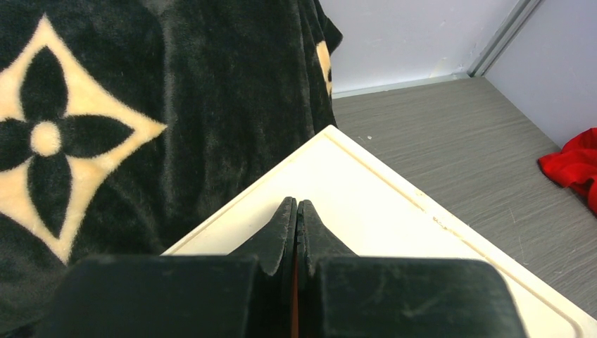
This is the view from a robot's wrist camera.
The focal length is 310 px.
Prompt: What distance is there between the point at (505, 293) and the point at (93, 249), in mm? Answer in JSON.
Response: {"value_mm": 264}

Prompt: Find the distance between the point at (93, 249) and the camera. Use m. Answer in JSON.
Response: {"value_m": 0.224}

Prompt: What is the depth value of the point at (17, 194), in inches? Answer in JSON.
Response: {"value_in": 7.8}

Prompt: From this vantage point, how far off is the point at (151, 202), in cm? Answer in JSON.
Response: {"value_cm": 23.5}

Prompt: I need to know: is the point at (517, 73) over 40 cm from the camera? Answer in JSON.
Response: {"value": true}

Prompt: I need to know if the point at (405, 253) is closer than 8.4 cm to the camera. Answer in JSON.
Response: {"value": false}

